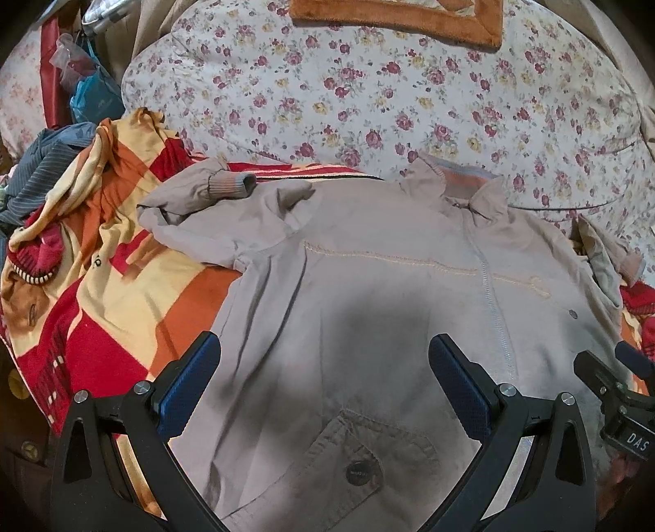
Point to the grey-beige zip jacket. (368, 278)
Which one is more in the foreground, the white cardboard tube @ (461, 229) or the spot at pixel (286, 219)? no white cardboard tube in view
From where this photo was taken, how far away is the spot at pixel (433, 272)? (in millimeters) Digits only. 222
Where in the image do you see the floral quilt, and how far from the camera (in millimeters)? (368, 90), 334 mm
